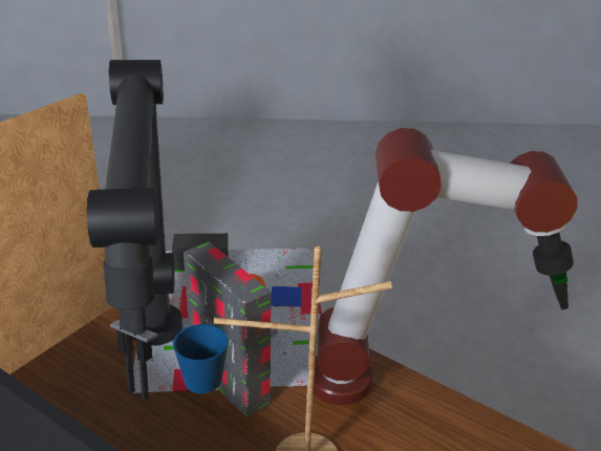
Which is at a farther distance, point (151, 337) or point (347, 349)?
point (347, 349)

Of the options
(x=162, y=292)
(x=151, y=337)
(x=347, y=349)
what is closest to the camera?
(x=151, y=337)

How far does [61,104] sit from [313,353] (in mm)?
1005

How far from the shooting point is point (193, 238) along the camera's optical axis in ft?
5.962

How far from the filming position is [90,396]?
4.774 ft

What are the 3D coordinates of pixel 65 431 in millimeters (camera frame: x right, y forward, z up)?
(-331, 1017, -291)

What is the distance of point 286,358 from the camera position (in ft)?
5.110

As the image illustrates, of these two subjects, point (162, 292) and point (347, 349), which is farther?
point (162, 292)

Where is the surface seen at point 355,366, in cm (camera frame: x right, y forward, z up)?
(10.8, 139.8, -27.9)

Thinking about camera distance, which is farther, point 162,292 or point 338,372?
point 162,292

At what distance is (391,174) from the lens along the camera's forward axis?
3.808 ft

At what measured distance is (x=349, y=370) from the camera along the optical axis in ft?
4.609

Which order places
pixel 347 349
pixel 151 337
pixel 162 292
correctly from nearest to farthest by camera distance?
pixel 151 337 < pixel 347 349 < pixel 162 292

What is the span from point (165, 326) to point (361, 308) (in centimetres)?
48.4

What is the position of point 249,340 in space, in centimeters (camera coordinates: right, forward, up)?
(-9.4, 130.7, -21.1)

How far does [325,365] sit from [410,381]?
0.738ft

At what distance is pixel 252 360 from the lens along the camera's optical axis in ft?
4.397

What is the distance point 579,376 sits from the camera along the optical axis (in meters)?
2.492

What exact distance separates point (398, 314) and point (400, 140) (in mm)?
1641

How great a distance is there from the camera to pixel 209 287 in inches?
52.93

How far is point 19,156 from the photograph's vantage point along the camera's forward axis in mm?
1737

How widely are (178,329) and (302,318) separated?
0.939 ft

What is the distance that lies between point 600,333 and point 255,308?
6.218 feet
